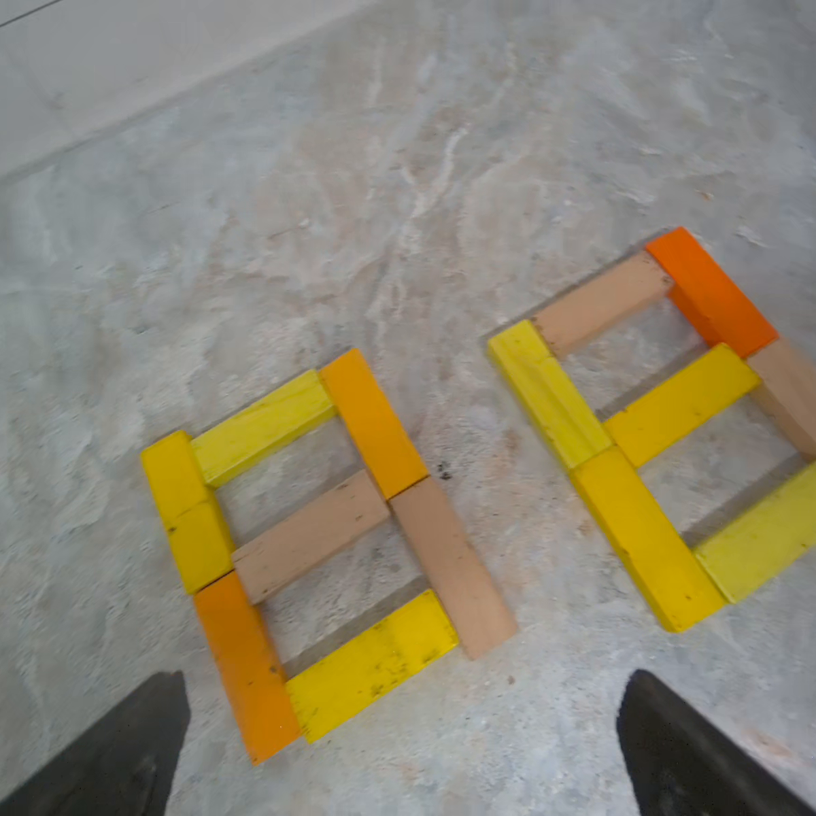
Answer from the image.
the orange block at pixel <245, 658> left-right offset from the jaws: 8 centimeters left.
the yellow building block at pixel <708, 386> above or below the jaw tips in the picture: Above.
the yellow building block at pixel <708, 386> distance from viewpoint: 26 centimeters.
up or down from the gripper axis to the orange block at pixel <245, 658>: Down.
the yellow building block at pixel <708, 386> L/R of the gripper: Right.
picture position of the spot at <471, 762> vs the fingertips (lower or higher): Lower.
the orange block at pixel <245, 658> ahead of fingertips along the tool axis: 10 centimeters.
